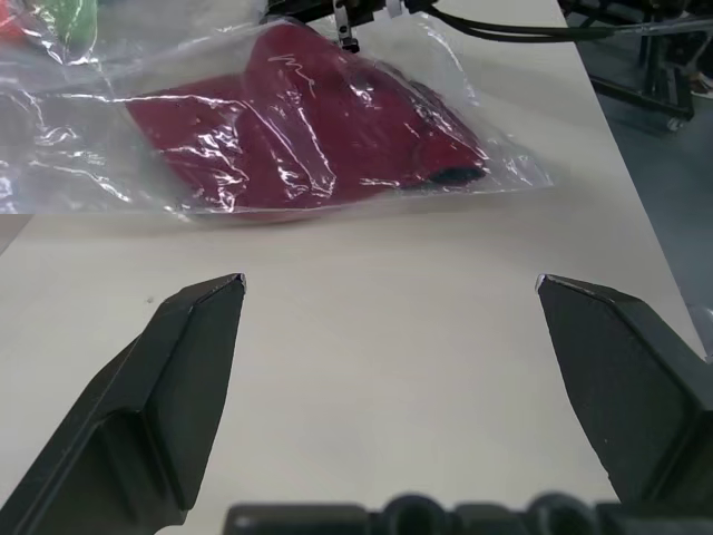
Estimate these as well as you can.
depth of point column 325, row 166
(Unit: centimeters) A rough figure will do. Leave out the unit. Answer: 26
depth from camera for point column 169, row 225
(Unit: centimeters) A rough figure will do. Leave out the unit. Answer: 26
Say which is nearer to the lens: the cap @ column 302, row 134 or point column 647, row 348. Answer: point column 647, row 348
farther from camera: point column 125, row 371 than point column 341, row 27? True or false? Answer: false
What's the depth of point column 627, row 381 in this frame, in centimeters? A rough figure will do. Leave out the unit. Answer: 7
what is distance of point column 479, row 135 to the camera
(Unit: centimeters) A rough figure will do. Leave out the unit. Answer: 32
